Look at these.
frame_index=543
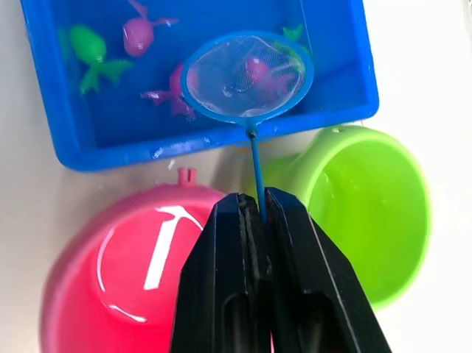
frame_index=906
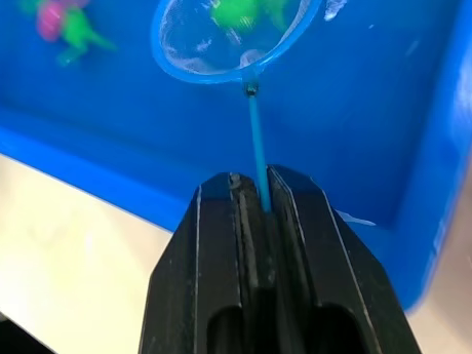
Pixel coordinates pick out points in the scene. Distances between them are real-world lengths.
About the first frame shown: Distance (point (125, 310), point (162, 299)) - 2.5 centimeters.
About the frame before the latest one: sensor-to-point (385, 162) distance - 19.3 centimeters.
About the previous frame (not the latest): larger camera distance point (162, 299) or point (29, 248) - Point (162, 299).
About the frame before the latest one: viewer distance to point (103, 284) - 18.5 centimeters.
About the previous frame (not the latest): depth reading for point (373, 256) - 20.9 centimeters.
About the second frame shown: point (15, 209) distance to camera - 28.0 centimeters.
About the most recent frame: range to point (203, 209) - 7.3 centimeters.
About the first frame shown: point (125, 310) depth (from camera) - 19.2 centimeters.
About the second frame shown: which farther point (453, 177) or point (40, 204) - Point (40, 204).
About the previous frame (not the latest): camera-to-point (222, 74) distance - 17.4 centimeters.
